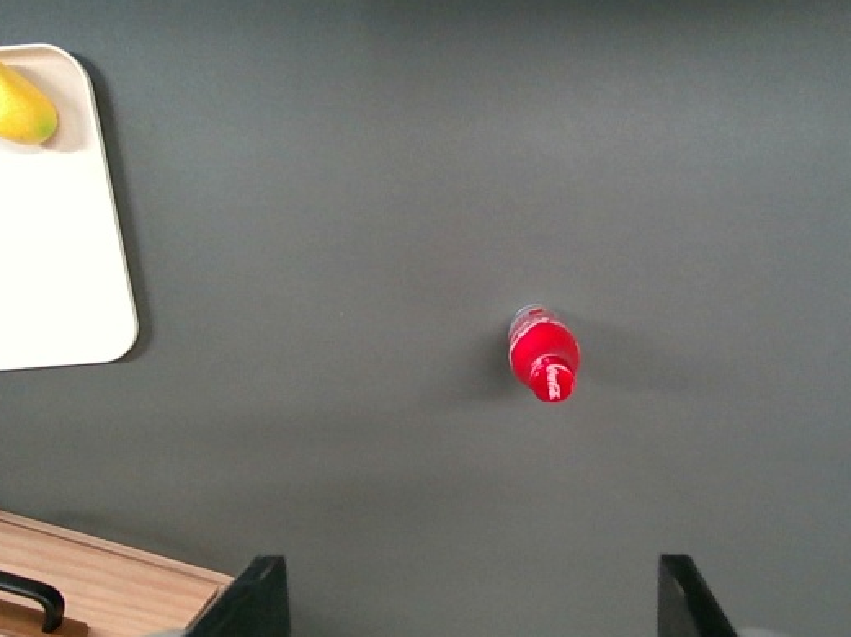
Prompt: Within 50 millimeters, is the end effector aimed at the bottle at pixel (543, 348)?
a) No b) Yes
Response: b

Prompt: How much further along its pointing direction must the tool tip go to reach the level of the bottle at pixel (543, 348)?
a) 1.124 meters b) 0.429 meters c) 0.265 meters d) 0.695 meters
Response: c

